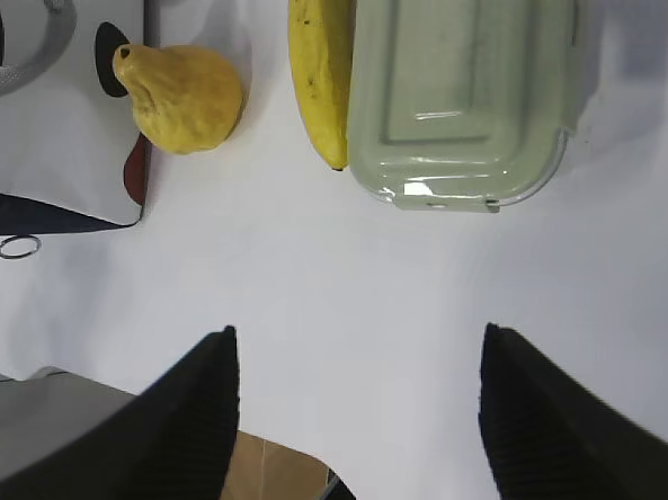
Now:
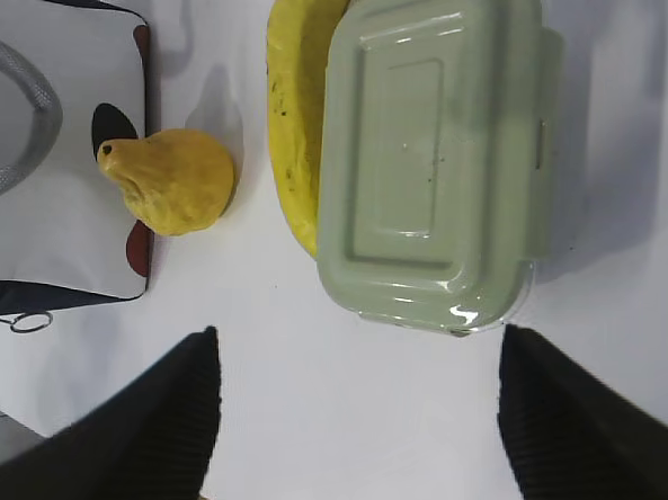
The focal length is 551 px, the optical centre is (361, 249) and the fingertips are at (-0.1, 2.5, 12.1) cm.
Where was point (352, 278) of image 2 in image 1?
[386, 162]
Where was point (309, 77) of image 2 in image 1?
out of view
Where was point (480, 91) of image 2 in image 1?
out of view
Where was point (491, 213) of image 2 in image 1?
[530, 86]
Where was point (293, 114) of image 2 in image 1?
[317, 21]
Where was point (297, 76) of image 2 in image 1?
out of view
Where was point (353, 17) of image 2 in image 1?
out of view
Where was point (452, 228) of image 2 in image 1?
[490, 103]
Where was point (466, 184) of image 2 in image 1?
[506, 60]
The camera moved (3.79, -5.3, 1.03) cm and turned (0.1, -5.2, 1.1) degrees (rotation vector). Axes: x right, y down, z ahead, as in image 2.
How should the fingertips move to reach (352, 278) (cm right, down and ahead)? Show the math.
In image 1: (386, 162)
Lens distortion: small
Without the rotation = (386, 162) rotated by (-0.1, 5.2, -1.1) degrees = (435, 161)
Shift in y = 161 - 278 = -117 px
Pixels from centre = 161 - 249 = -88 px
Depth = (focal length * move down - pixels from centre * move ahead) / shift = (551 * (-5.3) - (-88) * 1.03) / (-117) = (-2920.3 - (-90.64)) / (-117) = -2829.66 / (-117) = 24.2 cm
Right of the camera = (x - centre x) * depth / focal length = (352 - 361) * 24.2 / 551 = -0.4 cm
Down from the camera = (y - centre y) * depth / focal length = (278 - 249) * 24.2 / 551 = 1.3 cm
From the fingertips = (right, down, depth) - fingertips = (-0.4, 1.3, 24.2) - (-0.1, 2.5, 12.1) = (-0.3, -1.2, 12.1) cm
Between the fingers? no
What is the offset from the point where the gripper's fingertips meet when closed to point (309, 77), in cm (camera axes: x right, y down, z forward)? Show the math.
In image 1: out of view, so can't triangulate
Depth ≈ 30.9 cm
Right of the camera = (x - centre x) * depth / focal length = (309 - 361) * 30.9 / 551 = -2.9 cm
Down from the camera = (y - centre y) * depth / focal length = (77 - 249) * 30.9 / 551 = -9.6 cm
From the fingertips = (right, down, depth) - fingertips = (-2.9, -9.6, 30.9) - (-0.1, 2.5, 12.1) = (-2.8, -12.1, 18.8) cm
Between the fingers? no
